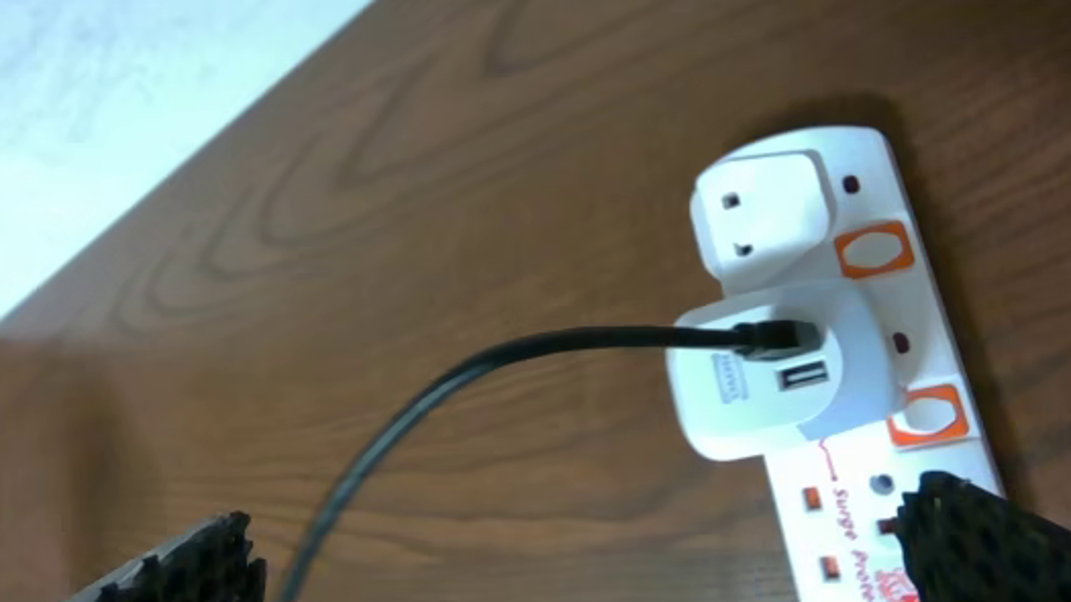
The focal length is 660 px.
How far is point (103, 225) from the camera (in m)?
0.70
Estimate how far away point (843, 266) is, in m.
0.22
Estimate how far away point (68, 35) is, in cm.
42.6
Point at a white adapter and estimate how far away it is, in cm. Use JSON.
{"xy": [851, 413], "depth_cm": 18.8}
